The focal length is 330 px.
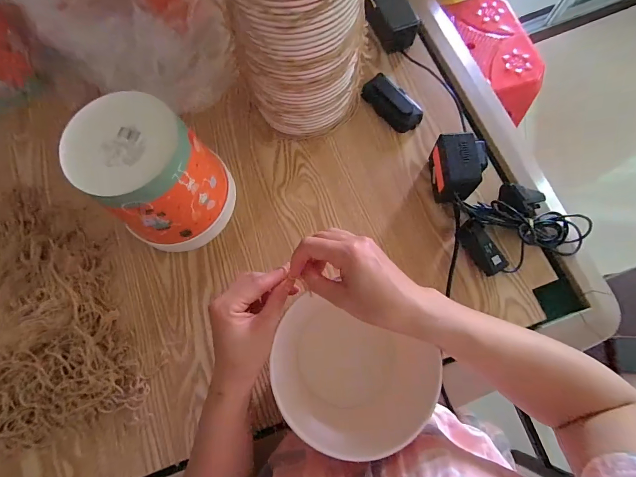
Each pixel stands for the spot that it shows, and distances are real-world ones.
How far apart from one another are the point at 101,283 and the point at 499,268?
0.547m

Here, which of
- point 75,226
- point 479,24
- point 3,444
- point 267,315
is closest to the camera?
point 267,315

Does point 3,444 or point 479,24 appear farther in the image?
point 479,24

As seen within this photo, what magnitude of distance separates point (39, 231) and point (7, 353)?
17.1 cm

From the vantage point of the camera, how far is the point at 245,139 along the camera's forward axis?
0.541 meters

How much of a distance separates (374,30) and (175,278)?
52.4cm

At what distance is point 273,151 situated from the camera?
53.4 centimetres

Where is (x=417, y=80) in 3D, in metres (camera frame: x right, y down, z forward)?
(0.168, -0.267, 0.555)

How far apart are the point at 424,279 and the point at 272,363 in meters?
0.253

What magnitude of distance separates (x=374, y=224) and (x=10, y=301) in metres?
0.493

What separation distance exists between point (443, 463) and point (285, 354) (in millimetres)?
204

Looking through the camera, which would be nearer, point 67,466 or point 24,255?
point 67,466

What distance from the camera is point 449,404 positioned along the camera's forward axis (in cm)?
42.8

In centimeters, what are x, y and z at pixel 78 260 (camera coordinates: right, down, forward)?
(-33.5, 3.0, 46.2)

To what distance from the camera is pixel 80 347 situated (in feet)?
1.380

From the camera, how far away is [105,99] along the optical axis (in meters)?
0.368

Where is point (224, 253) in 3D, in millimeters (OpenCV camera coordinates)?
(-138, 21, 485)

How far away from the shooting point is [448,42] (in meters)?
0.589

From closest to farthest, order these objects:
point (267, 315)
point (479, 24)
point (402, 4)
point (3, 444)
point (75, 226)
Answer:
point (267, 315) → point (3, 444) → point (75, 226) → point (402, 4) → point (479, 24)

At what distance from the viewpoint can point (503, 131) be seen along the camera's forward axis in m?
0.526

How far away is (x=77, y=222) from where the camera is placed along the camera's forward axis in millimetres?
499

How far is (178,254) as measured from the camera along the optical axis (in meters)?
0.484
